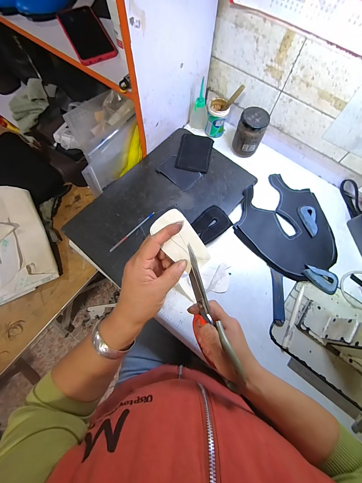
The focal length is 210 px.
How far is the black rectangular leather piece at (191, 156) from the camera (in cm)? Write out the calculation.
Endpoints: (198, 135), (190, 171)
Actual size ≈ 9.1 cm
Apparent size = sqrt((198 - 190)^2 + (171 - 135)^2) = 37 px
Depth = focal length * actual size / apparent size = 210 * 9.1 / 37 = 51.6 cm
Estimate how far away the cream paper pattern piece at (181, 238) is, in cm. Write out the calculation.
Endpoints: (161, 215), (201, 266)
Actual size ≈ 8.2 cm
Apparent size = sqrt((201 - 161)^2 + (266 - 215)^2) = 65 px
Depth = focal length * actual size / apparent size = 210 * 8.2 / 65 = 26.5 cm
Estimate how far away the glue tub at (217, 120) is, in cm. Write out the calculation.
Endpoints: (220, 97), (215, 138)
Actual size ≈ 10.5 cm
Apparent size = sqrt((220 - 215)^2 + (138 - 97)^2) = 41 px
Depth = focal length * actual size / apparent size = 210 * 10.5 / 41 = 53.8 cm
